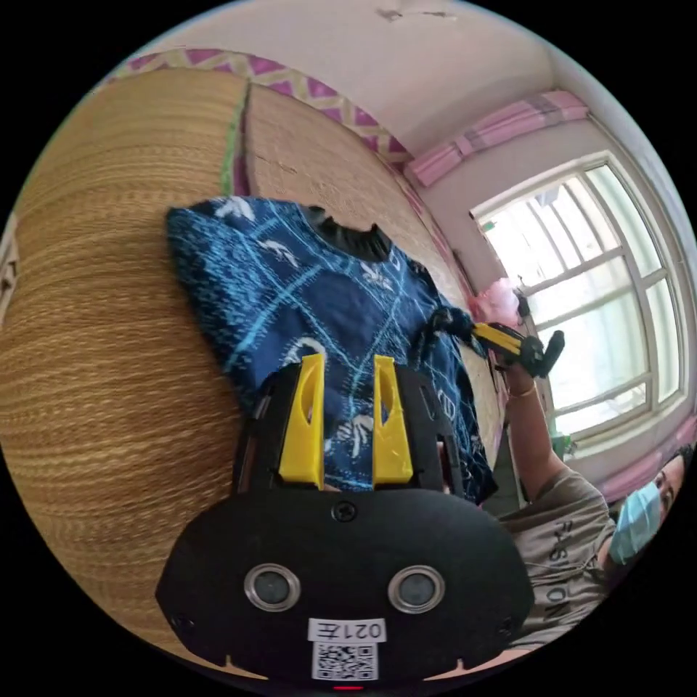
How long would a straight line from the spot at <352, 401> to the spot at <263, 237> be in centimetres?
20.0cm
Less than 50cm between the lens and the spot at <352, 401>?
yep
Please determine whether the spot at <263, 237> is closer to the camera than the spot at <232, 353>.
nope
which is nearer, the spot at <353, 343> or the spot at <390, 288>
the spot at <353, 343>
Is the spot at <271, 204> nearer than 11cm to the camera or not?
nope
